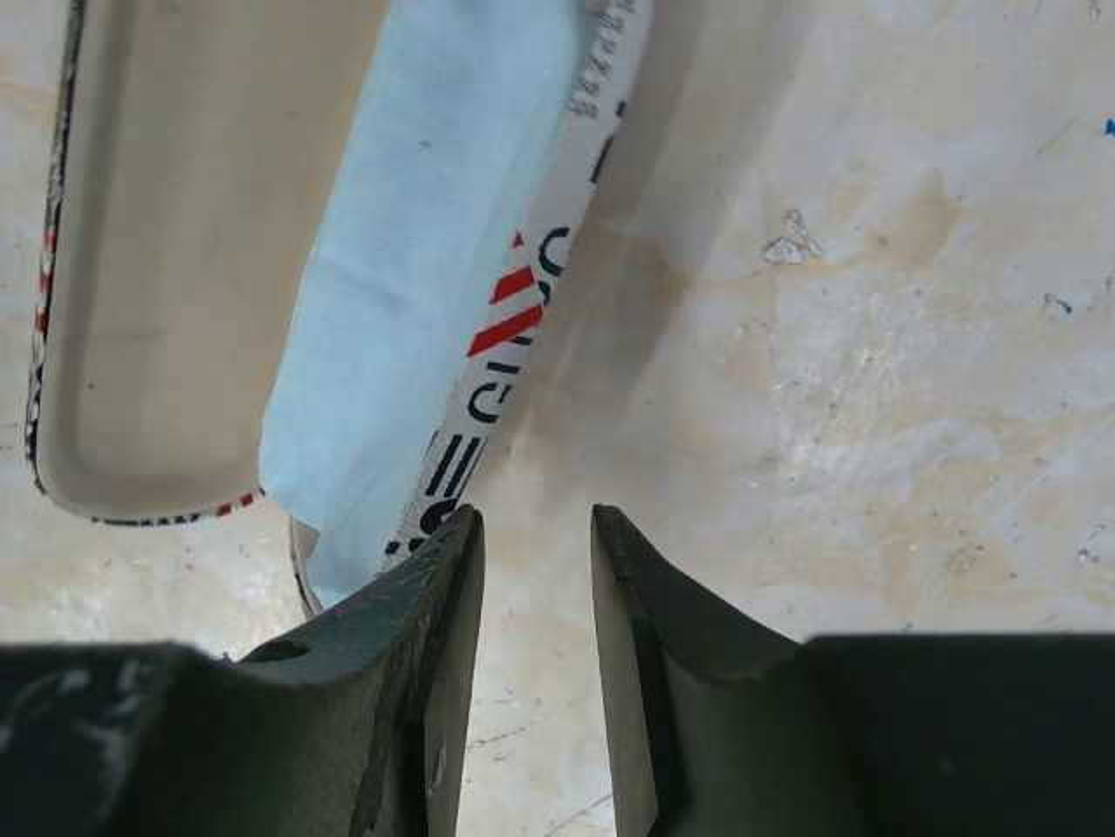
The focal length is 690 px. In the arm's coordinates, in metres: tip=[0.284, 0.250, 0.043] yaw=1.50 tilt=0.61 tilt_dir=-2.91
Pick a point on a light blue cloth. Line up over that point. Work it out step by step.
Light blue cloth: at (462, 100)
Going straight down, the gripper lands at: (565, 469)
Gap right in the image: about -0.019 m
Gap up in the image: about 0.085 m
Image right, in the arm's axes = (cos(yaw), sin(yaw)) = (cos(1.50), sin(1.50)) = (0.071, 0.997)
Image up, in the arm's axes = (-sin(yaw), cos(yaw)) = (-0.997, 0.071)
Move = gap right * image right + gap up * image up = -0.019 * (0.071, 0.997) + 0.085 * (-0.997, 0.071) = (-0.086, -0.013) m
New position = tip + move = (0.284, 0.250) + (-0.086, -0.013) = (0.198, 0.237) m
Length of the move = sqrt((-0.086)^2 + (-0.013)^2) = 0.087 m
Already lined up (within 0.02 m)? 0.087 >= 0.02, so no
